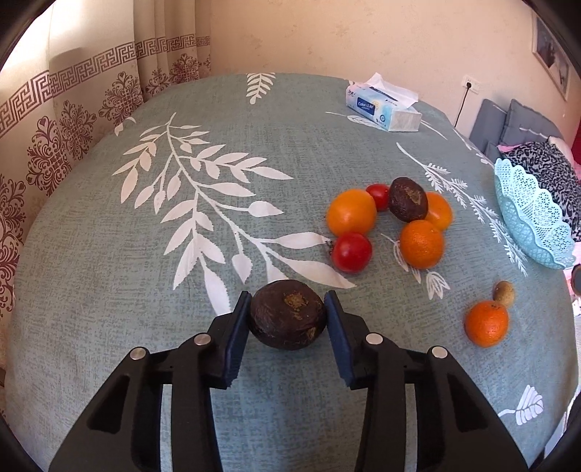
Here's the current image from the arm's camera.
(1) Which lies at the greater depth: the tissue box at (x=382, y=110) or the dark wrinkled fruit at (x=286, y=318)? Answer in a sentence.
Solution: The tissue box is the more distant one.
(2) Could you estimate how far the tablecloth at (x=145, y=290) is from the camera? Tell me briefly.
Solution: Maybe 13.2 cm.
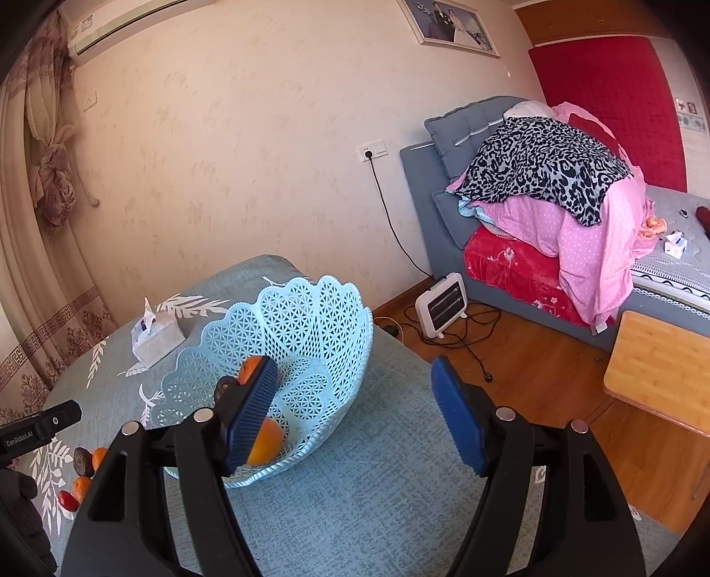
(3) Which lies at the greater depth: the point at (x=282, y=419) or the point at (x=503, y=213)? Answer in a sentence.
Solution: The point at (x=503, y=213) is the more distant one.
(4) Could you estimate how far the point at (x=477, y=174) is from the camera? Tell me briefly.
Solution: Maybe 118.8 cm.
